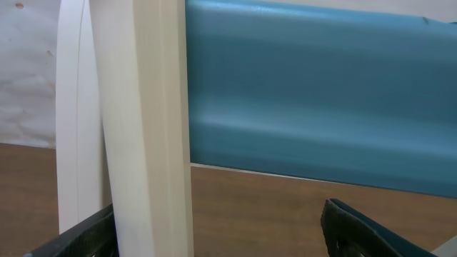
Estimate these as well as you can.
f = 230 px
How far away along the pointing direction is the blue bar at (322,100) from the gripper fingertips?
2.5 cm
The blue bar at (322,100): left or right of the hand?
right
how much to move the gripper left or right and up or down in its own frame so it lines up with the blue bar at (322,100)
right: 4.1 cm, up: 3.6 cm
